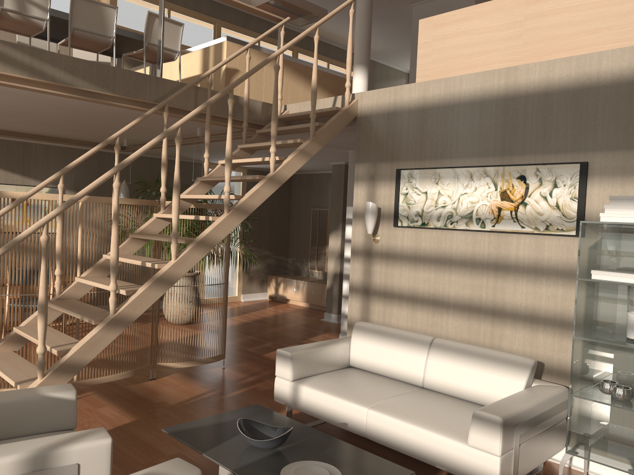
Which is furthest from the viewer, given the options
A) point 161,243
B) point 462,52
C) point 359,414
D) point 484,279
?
point 161,243

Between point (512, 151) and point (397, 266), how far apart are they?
132cm

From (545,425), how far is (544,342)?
72 cm

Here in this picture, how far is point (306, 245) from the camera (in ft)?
33.5

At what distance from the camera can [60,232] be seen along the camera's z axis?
161 inches

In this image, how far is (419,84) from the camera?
4.49m

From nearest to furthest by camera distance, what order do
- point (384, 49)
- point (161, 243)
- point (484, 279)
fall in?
point (484, 279), point (161, 243), point (384, 49)

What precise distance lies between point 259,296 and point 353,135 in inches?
207

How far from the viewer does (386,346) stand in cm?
411

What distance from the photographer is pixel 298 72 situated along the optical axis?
7.22 m

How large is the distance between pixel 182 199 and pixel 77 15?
205 cm

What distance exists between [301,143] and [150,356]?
7.79ft

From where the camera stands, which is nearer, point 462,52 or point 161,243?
point 462,52

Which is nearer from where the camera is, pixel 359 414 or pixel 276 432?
pixel 276 432

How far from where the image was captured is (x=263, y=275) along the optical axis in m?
10.2

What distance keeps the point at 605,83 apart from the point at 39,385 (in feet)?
12.8

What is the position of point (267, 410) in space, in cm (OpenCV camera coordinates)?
(-32, 111, 352)

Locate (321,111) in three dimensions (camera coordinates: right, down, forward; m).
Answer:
(0.04, -1.15, 4.99)

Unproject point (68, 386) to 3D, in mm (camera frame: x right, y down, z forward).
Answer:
(-1341, 803, 2963)

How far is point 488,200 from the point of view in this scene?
4032mm

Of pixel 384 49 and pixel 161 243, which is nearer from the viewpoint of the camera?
pixel 161 243

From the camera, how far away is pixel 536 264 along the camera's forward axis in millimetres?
3794

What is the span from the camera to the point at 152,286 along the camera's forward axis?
363 centimetres
